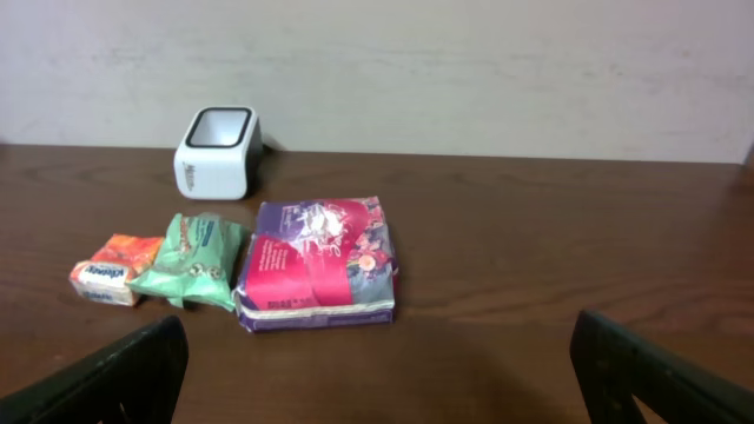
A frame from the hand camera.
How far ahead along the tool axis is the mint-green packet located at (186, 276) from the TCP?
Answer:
18.9cm.
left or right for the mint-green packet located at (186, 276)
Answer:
Left.
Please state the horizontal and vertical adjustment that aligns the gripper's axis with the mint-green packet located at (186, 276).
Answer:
15.5cm left / 10.8cm down.
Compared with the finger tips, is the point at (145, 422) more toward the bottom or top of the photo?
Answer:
Bottom.
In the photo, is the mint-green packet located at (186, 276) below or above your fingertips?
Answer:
Above.
